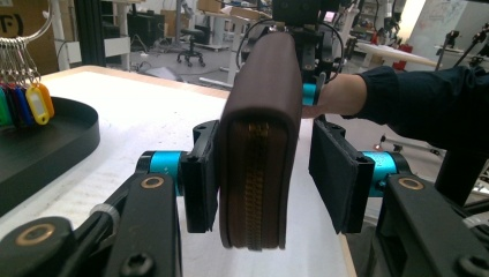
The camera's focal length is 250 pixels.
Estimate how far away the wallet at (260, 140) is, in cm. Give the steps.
Real span ≈ 2.7 cm
Endpoints: (218, 135), (296, 145)
Apparent span = √((296 − 218)² + (145 − 135)²) = 79 px
Depth = focal length × real span ÷ apparent span = 250 × 2.7 ÷ 79 = 8.5 cm
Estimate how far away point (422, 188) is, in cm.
6.9
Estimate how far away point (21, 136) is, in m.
0.296
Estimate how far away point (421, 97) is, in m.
0.328
